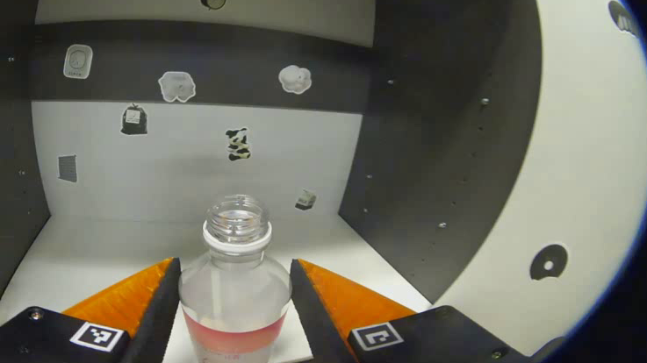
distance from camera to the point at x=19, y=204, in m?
0.182 meters.
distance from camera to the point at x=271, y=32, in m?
0.302 meters.
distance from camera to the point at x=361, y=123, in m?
0.437 meters.
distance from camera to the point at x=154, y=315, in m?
0.080 meters.
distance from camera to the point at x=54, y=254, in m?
0.218 meters.
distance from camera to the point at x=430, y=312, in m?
0.089 meters.
